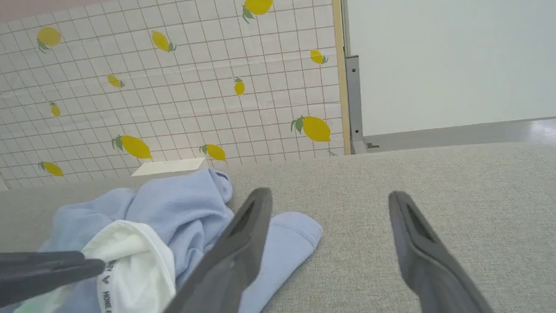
[request] how far pixel (195,238) from pixel (373,255)
Measure in millimetres. Digits only.
[reply] 156
[request] How far does the camera sit from pixel (370,182) (millimetres)? Digits only.
[reply] 355
[request] Depth to pixel (195,238), please. Measure in millimetres. Digits only.
[reply] 275
